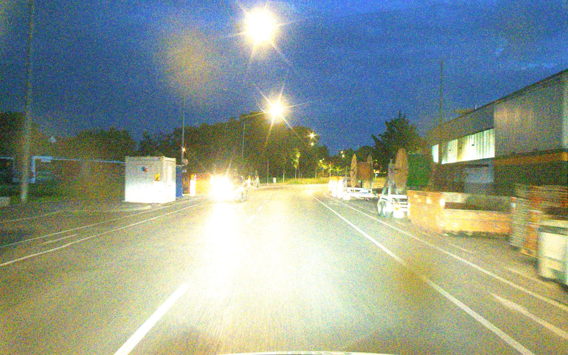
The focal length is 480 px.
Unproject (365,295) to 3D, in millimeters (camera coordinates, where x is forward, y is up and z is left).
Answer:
(6431, -1553, -1031)

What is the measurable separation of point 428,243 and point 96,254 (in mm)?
7690

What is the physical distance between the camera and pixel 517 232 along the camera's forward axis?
11.2 metres

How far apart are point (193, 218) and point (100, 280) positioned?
992cm

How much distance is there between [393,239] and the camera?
12.2 meters

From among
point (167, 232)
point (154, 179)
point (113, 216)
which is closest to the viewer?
point (167, 232)

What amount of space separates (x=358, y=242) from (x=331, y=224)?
4120 mm

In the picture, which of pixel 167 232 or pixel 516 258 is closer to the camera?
pixel 516 258

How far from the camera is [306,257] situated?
9234 mm

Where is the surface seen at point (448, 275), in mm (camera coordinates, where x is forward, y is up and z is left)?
(7918, -1596, -2643)

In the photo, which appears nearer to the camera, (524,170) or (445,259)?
(445,259)

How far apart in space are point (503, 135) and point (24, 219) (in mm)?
21788

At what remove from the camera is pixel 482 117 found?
135 ft

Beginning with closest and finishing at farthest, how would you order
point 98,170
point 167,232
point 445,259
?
point 445,259, point 167,232, point 98,170

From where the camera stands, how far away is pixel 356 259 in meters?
9.11

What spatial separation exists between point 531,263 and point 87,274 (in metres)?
8.22

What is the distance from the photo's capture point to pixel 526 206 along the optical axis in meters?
10.8

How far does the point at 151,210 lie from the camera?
2105cm

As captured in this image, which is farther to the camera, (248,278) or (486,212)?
(486,212)

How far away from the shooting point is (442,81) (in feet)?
130

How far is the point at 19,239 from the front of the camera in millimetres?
11800

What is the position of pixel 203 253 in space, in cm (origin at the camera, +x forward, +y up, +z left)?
(963, -152, 172)

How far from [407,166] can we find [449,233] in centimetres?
590
